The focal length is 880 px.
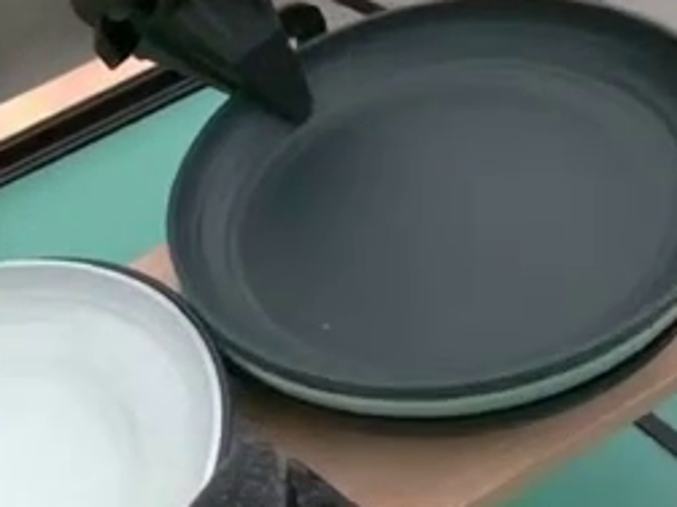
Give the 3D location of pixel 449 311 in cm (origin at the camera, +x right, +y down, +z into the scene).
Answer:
(3.6, 2.0, 30.8)

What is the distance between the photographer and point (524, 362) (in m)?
0.283

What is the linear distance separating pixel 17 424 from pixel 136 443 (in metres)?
0.053

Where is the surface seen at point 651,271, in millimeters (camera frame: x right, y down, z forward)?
(96, 6, 296)

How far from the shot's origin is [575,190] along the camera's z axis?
1.076ft

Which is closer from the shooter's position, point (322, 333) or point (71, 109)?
point (322, 333)

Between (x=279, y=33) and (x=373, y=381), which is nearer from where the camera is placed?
(x=373, y=381)

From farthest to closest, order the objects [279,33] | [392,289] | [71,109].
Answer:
[71,109]
[279,33]
[392,289]

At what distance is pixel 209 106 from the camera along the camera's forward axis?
2.478 feet

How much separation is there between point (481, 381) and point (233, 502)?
7.57 inches

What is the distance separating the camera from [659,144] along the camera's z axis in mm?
327

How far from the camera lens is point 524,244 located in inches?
12.55

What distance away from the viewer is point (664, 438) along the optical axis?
457mm

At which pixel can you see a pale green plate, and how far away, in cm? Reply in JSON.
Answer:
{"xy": [583, 373], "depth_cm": 27.6}

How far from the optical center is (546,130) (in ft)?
1.145

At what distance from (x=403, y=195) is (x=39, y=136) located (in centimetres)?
51.6

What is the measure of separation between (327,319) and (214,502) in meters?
0.233

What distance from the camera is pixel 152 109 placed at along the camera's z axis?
76.9 cm
